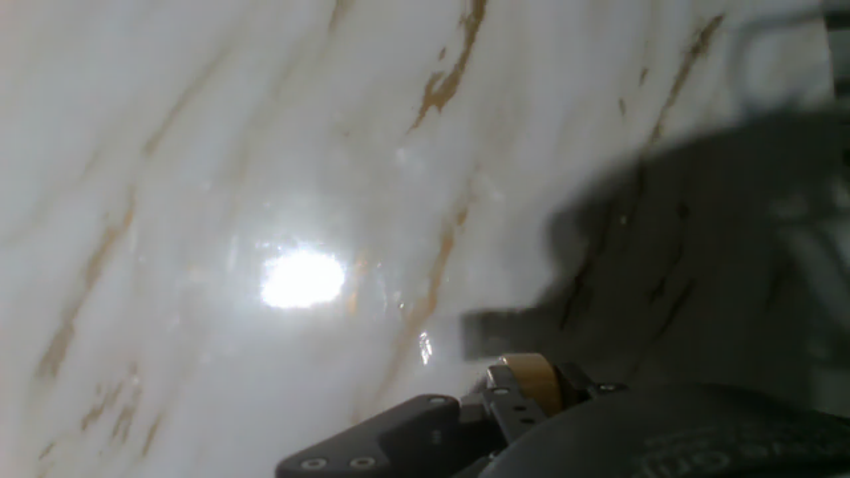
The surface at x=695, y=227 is 0.000 metres above the table.
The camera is 0.379 metres above the table.
